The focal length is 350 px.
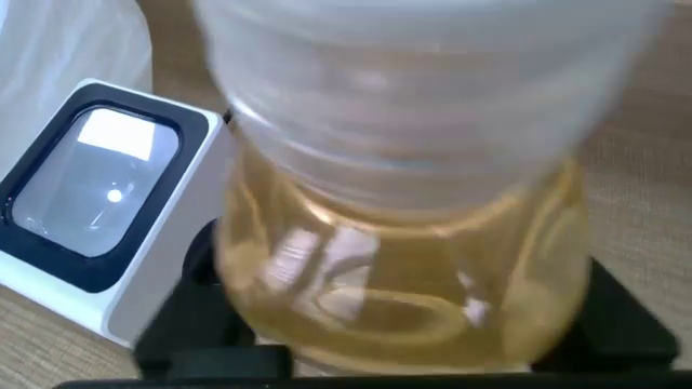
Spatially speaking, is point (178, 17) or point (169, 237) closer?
point (169, 237)

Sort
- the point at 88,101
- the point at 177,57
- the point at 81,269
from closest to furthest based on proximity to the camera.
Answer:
the point at 81,269 < the point at 88,101 < the point at 177,57

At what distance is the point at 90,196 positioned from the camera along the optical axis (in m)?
0.145

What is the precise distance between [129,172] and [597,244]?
0.231 metres

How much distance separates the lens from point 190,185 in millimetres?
148

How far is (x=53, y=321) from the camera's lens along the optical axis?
19.2cm

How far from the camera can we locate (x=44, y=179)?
0.503 feet

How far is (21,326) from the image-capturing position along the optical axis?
0.193m

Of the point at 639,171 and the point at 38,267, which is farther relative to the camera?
the point at 639,171

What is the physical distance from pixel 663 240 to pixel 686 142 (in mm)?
76

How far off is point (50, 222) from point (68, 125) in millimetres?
55

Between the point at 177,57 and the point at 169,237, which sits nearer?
the point at 169,237

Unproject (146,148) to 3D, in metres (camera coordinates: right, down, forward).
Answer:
(-0.088, -0.020, 0.155)

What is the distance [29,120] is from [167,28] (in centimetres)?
16.3

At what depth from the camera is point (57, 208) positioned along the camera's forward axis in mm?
143

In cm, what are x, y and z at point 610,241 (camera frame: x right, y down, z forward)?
(14.1, 2.5, 18.5)

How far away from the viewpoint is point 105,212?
0.462ft

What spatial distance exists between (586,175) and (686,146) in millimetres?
68

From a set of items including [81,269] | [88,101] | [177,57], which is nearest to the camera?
[81,269]

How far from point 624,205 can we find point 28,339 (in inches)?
13.16

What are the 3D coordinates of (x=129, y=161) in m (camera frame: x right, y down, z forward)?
(-0.094, -0.014, 0.153)

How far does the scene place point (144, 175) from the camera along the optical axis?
148 millimetres

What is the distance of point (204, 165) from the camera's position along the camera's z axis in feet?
0.500
